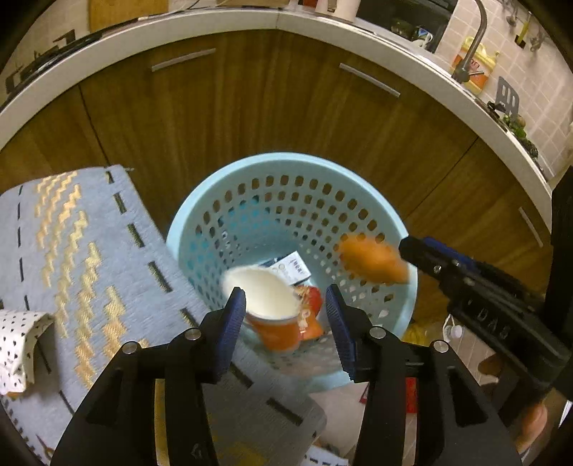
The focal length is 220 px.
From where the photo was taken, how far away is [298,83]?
455 mm

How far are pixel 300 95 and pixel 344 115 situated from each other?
0.128m

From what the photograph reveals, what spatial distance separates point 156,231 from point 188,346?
0.107m

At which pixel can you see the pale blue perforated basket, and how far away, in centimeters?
(200, 229), 24.0 centimeters

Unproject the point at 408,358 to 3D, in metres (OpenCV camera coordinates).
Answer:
(0.045, 0.045, 0.063)

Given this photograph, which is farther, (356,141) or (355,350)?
(356,141)

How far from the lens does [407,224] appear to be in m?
0.531

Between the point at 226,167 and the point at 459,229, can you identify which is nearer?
the point at 226,167

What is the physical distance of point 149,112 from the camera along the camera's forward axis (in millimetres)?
312

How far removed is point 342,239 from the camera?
0.343 m

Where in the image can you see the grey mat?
(71,251)

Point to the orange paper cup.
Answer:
(267, 304)

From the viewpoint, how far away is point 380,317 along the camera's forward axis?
0.225 m

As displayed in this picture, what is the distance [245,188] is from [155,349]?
0.239m

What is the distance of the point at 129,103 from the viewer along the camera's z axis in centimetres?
25.9

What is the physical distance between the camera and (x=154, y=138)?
366 millimetres

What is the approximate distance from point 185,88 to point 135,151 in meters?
0.163

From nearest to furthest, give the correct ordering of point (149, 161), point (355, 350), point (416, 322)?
1. point (355, 350)
2. point (149, 161)
3. point (416, 322)

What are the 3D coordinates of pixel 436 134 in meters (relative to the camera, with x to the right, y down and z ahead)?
(0.301, -0.207, 0.333)

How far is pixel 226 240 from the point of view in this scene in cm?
31.9
